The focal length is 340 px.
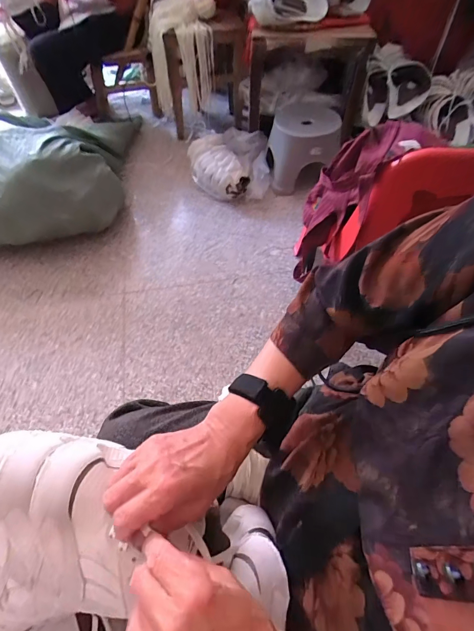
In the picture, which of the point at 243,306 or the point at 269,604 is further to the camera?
the point at 243,306

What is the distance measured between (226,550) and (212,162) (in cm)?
124.6

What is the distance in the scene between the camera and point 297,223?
1.30 meters

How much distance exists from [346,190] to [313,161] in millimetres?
590

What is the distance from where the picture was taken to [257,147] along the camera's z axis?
1.44 m

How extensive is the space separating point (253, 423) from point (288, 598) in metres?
0.18

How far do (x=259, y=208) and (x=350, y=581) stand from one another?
4.072 feet

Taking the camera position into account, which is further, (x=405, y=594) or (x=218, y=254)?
(x=218, y=254)

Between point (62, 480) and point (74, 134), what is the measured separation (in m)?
1.18

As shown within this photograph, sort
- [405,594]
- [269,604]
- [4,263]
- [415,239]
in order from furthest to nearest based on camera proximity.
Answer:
[4,263] > [269,604] > [415,239] > [405,594]

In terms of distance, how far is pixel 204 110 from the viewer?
170.0 cm

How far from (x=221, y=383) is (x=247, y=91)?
139.0cm

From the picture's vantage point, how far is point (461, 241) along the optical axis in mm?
237

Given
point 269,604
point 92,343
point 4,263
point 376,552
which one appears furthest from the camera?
point 4,263

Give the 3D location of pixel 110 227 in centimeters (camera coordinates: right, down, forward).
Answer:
(-44.8, -31.2, 121.3)

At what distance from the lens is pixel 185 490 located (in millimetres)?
283

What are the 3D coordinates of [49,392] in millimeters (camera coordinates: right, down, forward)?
(-511, 212, 933)

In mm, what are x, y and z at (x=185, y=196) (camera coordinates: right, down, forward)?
(-215, -496, 1416)

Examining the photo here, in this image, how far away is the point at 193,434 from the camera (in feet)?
1.08

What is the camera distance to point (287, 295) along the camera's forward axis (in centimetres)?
110.4

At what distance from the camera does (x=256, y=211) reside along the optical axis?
52.73 inches

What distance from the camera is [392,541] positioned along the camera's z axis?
0.24m

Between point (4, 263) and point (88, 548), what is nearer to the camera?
point (88, 548)
